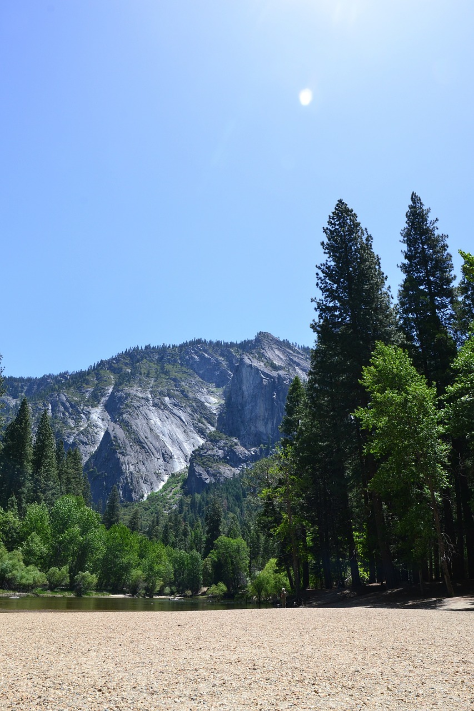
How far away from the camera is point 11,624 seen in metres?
14.8

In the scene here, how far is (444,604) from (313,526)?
1862 cm

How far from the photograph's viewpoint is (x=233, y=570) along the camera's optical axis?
245 feet

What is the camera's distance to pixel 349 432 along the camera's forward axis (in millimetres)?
25656

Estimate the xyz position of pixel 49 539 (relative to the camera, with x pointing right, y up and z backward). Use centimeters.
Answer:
(-2350, -2298, -5350)

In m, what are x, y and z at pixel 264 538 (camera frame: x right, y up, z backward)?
(4.79, -32.20, -75.19)

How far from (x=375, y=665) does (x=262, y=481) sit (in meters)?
26.6

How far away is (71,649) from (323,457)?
24430 mm

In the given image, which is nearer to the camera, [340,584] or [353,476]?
[353,476]

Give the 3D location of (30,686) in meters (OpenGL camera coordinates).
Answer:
(-3.04, -4.89, -6.31)

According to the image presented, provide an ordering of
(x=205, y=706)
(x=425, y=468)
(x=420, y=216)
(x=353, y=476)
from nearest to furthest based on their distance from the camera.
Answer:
(x=205, y=706) → (x=425, y=468) → (x=353, y=476) → (x=420, y=216)

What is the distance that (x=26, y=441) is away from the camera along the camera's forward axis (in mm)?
59531

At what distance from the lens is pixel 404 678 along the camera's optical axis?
21.1 ft

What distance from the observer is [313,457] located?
30.2 metres

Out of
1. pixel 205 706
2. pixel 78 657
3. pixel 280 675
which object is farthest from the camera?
pixel 78 657

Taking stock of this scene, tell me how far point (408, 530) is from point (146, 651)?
14.2 meters

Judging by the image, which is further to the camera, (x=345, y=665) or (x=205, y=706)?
(x=345, y=665)

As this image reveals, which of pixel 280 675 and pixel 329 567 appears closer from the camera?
pixel 280 675

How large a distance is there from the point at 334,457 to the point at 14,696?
22018mm

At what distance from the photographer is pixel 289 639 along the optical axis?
10.0 m

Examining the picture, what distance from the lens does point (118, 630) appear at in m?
12.6

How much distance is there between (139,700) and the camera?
5656 mm

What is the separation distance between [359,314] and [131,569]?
5741 cm
